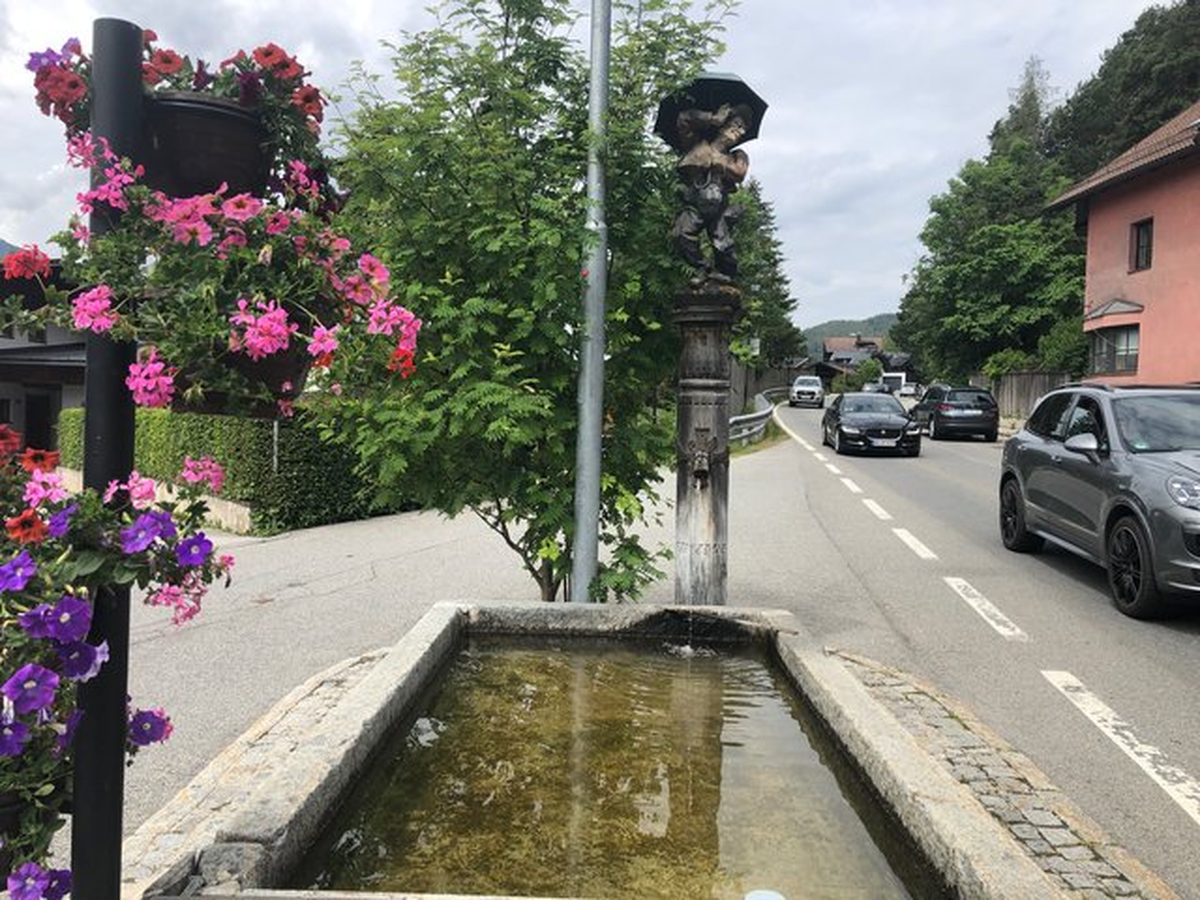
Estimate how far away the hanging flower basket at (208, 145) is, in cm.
215.2
